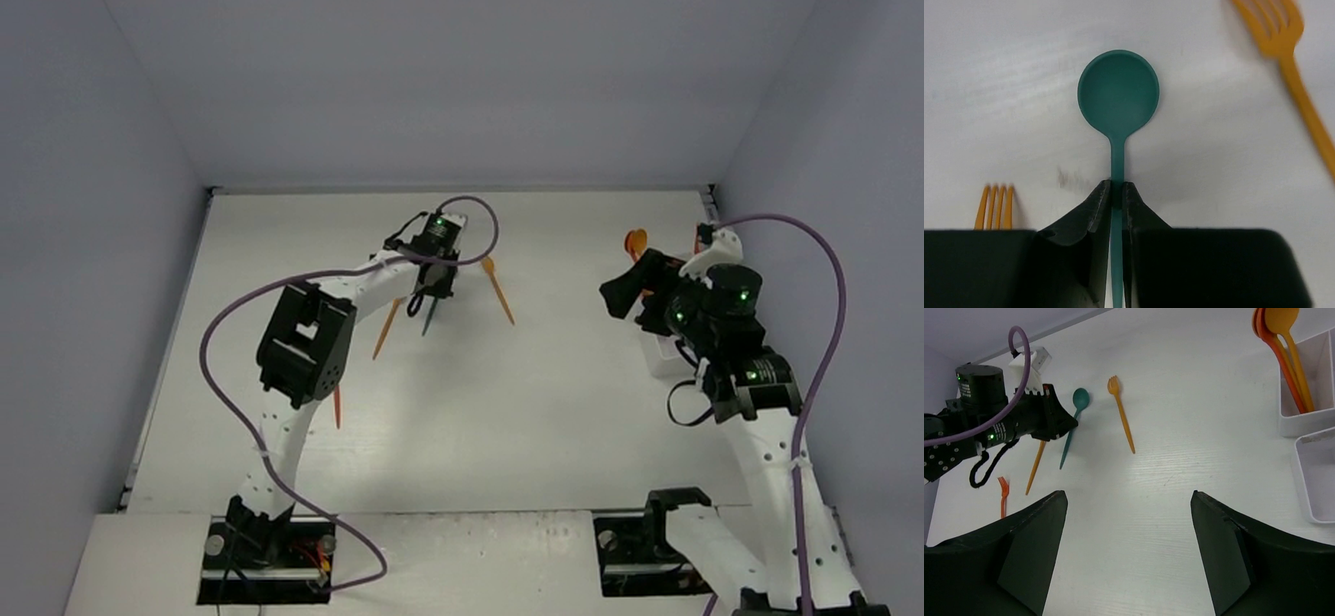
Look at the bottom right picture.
What's the forward offset of the teal spoon near column 1080, row 398 from the fingertips along the tool axis? Give it in centimeters.
36.8 centimeters

In which direction and by how much should the end effector translate sideways to align with the teal spoon near column 1080, row 398? Give it in centimeters.
left: 10.2 centimeters

Does the white containers near column 1309, row 414 lie closer than 19 centimeters to the tips of the claw? Yes or no?
no

